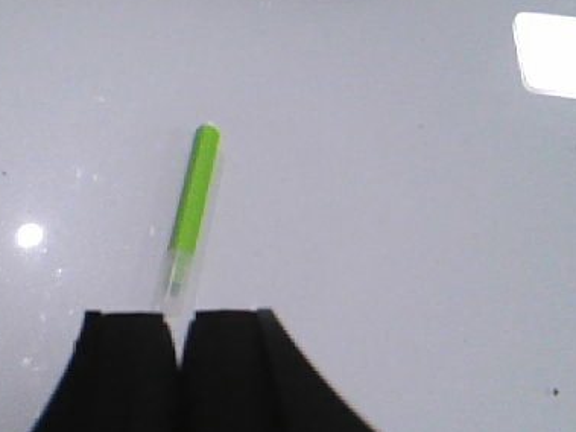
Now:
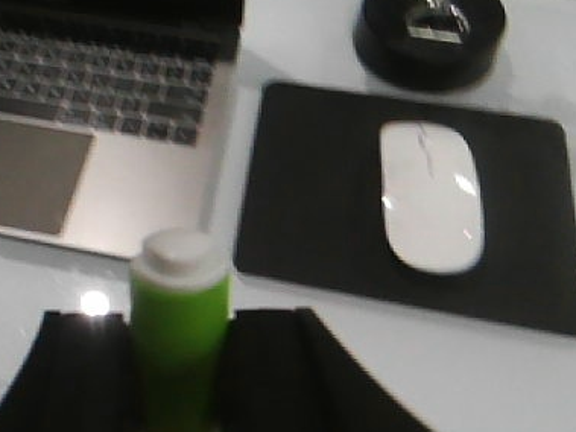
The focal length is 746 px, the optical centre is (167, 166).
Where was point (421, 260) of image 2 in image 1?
out of view
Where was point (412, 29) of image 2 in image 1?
out of view
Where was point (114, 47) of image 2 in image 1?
out of view
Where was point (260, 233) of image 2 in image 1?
out of view
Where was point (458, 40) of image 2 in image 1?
out of view
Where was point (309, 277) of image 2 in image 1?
out of view
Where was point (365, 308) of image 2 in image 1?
out of view
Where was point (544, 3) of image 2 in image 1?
out of view
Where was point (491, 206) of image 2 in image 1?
out of view
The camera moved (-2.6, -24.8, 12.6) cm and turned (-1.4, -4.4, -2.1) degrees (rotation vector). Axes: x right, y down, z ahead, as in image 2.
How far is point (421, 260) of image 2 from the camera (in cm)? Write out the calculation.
In image 1: out of view, so can't triangulate
Depth by eye ≈ 44.9 cm
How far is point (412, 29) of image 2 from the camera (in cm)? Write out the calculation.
In image 1: out of view, so can't triangulate
Depth by eye ≈ 54.4 cm
